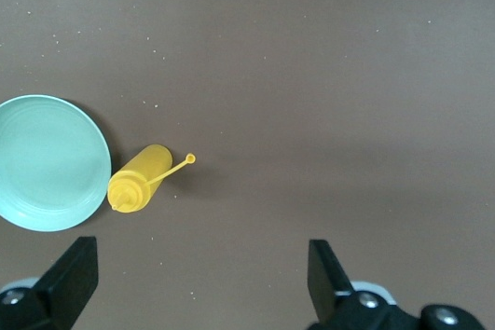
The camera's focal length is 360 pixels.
the yellow squeeze bottle at pixel 132,185 sideways correction: 9.0 centimetres left
L/R of the blue plate at pixel 39,154 w.r.t. gripper: left
axial distance tip to the blue plate at pixel 39,154: 36.0 centimetres
the yellow squeeze bottle at pixel 132,185 approach depth from the gripper tips: 21.6 centimetres
